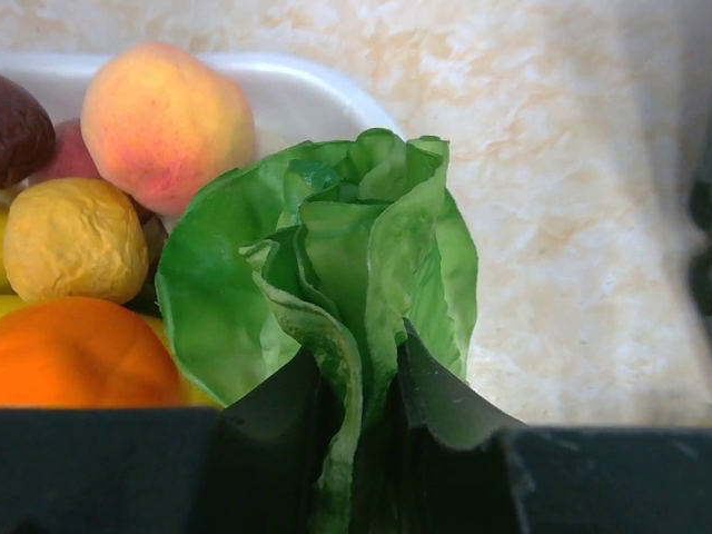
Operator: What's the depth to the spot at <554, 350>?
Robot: As far as I can tell, the spot at <554, 350> is 39.9 cm from the camera.
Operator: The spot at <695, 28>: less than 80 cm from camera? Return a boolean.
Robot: True
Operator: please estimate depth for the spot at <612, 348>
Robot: The z-distance from the camera to the spot at <612, 348> is 40.4 cm.
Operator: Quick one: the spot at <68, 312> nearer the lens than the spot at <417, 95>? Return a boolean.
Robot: True
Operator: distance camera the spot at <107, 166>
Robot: Along the camera's viewing axis, the spot at <107, 166> is 21.4 cm out.
